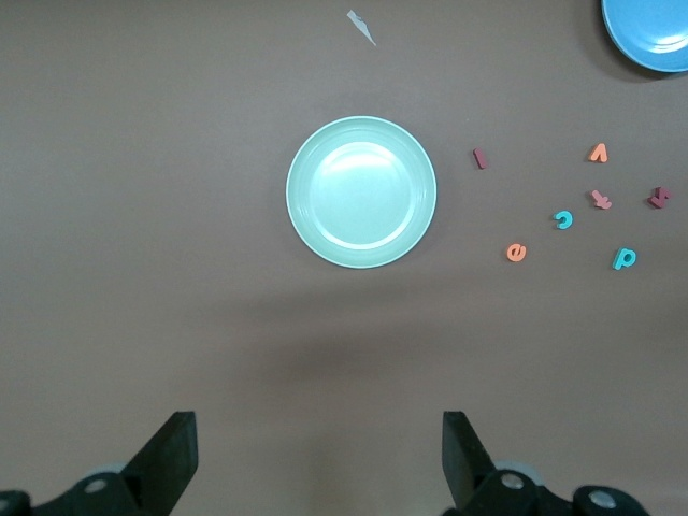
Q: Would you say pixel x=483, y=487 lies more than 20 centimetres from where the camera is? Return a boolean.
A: False
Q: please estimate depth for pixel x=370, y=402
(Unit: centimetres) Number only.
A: 62
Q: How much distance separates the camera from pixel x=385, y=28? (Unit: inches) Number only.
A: 21
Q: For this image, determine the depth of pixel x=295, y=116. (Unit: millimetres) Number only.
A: 553
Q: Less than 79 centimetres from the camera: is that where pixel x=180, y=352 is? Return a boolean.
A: True
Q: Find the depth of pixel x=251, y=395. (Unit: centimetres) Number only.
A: 61
